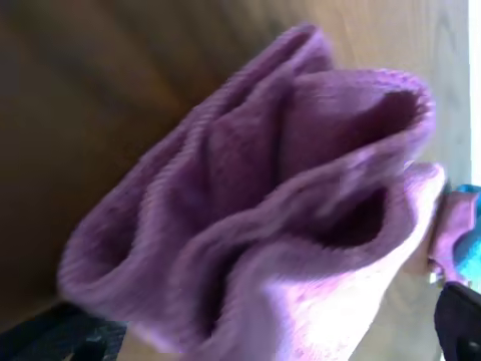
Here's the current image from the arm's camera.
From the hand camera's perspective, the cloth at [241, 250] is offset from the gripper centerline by 24 mm up.
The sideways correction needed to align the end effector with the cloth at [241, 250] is 8 mm to the left.
